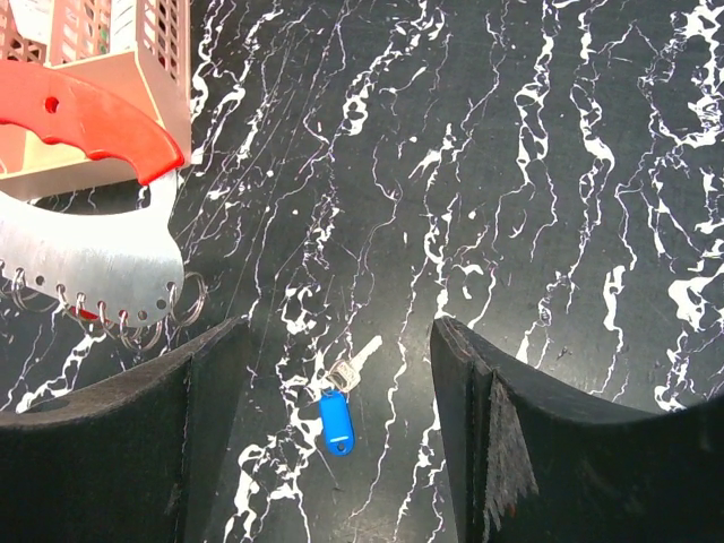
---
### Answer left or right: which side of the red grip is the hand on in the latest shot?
right

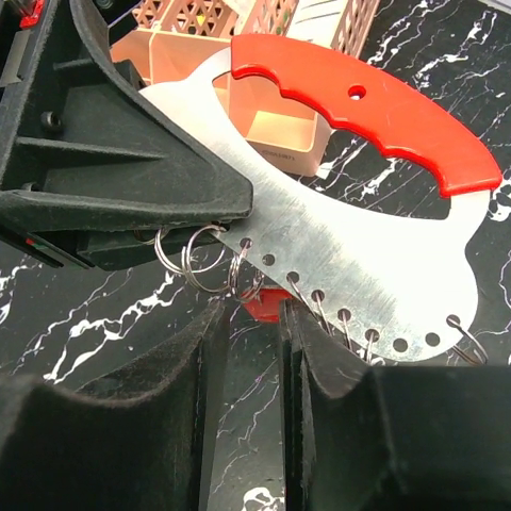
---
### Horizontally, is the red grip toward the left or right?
right

